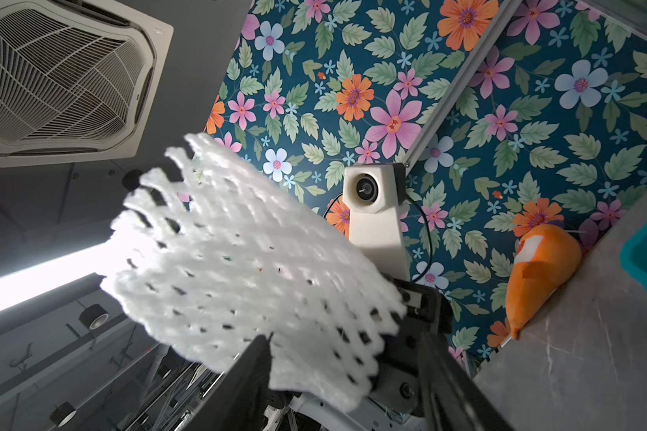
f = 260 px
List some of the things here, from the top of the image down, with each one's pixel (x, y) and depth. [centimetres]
1. white camera: [374, 195], 18.8 cm
2. orange plush toy: [547, 256], 51.7 cm

